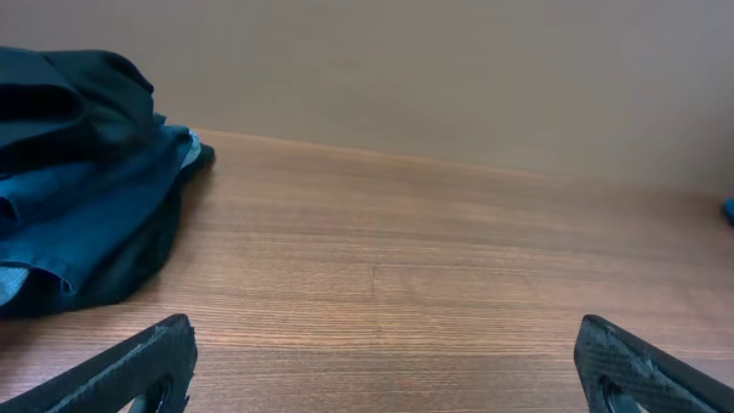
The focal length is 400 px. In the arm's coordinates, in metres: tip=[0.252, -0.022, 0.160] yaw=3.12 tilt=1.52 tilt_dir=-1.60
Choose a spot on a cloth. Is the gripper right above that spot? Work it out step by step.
Cloth: at (77, 102)
Spot straight below the gripper: below the image
Offset right in the image: about -0.210 m
Offset up in the image: about 0.196 m
Image right, in the arm's axes = (cos(yaw), sin(yaw)) = (cos(3.12), sin(3.12)) = (-1.000, 0.022)
Image up, in the arm's axes = (-sin(yaw), cos(yaw)) = (-0.022, -1.000)
Move = offset right * image right + offset up * image up = -0.210 * (-1.000, 0.022) + 0.196 * (-0.022, -1.000) = (0.206, -0.201) m
Goal = tip + move = (0.252, -0.022) + (0.206, -0.201) = (0.458, -0.223) m
Distance to move = sqrt(0.206^2 + (-0.201)^2) = 0.288 m
Lined up (within 0.02 m)? 0.288 >= 0.02, so no
